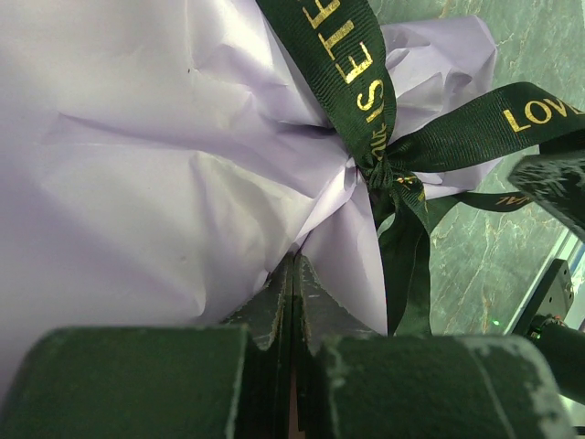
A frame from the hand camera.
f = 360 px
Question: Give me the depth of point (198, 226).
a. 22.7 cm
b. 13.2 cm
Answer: b

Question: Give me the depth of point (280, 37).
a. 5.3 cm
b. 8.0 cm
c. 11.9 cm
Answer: c

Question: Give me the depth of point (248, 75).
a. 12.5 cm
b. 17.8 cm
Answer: a

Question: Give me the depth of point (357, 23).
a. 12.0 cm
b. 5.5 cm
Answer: a

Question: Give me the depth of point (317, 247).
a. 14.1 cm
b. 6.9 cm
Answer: a

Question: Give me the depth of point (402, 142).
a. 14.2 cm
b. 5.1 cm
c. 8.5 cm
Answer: a

